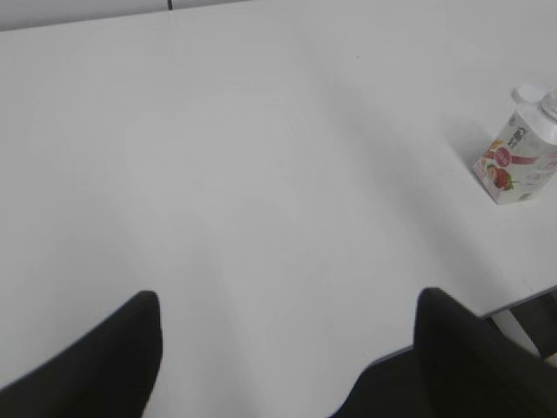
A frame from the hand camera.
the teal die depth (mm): no teal die in this image
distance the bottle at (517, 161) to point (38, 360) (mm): 442
